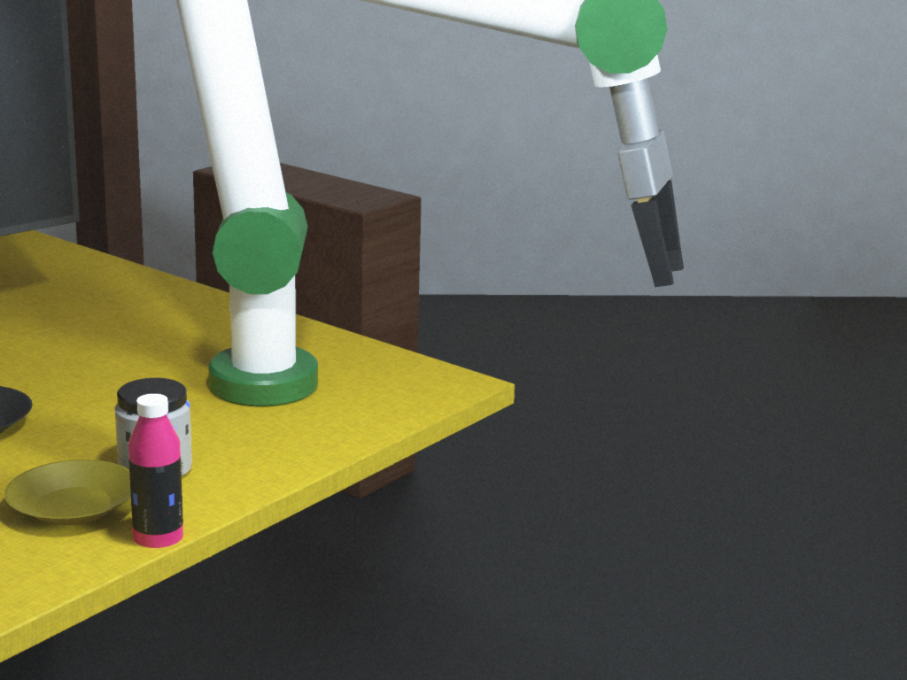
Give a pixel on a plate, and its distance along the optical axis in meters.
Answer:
(70, 490), 1.626 meters

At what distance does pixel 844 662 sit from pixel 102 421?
1595 mm

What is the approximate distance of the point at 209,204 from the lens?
133.41 inches

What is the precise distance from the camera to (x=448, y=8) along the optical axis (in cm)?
174.0

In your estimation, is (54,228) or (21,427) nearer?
(21,427)

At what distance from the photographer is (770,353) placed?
14.018 feet

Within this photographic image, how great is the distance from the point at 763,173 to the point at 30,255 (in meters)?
2.769

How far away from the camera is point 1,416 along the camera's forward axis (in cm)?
180.3

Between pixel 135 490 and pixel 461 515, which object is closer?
pixel 135 490

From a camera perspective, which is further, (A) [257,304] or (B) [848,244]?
(B) [848,244]

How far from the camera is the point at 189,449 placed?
167.4 cm

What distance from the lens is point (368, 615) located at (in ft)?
9.464

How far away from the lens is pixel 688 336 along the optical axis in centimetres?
438.1

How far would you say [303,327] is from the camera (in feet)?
7.003

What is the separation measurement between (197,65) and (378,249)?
4.719 feet

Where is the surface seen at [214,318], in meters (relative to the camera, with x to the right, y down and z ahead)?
(-0.346, -0.031, 2.157)

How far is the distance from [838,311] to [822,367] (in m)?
0.510

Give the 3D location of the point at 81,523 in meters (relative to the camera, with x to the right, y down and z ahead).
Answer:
(-0.391, 0.193, 1.564)
